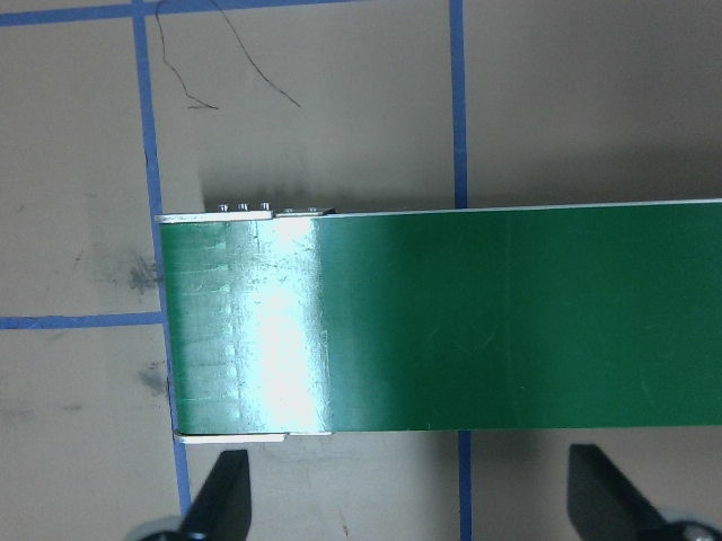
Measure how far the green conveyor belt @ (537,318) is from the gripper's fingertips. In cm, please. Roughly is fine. About 22 cm
